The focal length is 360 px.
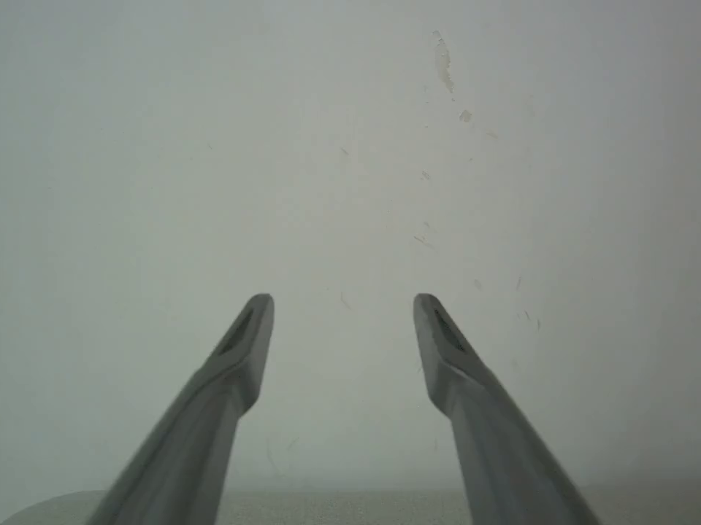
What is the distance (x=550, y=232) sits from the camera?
524mm

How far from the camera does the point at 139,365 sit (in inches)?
21.04

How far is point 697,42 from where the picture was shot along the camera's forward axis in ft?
1.621

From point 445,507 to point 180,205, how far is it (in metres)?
0.515

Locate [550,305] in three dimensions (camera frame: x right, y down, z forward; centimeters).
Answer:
(30.1, 6.5, 53.7)

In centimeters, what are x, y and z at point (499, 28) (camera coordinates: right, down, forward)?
(21.2, -33.6, 49.4)

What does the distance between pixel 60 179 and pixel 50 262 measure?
12.1 cm

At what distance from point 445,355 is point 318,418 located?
0.523 metres

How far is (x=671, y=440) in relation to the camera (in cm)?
56.8

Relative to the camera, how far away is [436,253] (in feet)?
1.727

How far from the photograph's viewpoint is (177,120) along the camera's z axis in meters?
0.498

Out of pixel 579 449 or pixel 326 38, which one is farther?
pixel 579 449

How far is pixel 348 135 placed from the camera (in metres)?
0.507

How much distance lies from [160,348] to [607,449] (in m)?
0.717

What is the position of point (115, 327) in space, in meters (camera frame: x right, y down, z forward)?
(-0.345, 0.096, 0.527)

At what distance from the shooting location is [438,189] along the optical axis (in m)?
0.517

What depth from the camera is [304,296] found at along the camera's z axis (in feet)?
1.739

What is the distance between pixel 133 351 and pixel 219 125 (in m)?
0.353

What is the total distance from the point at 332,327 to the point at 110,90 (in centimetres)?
46.0
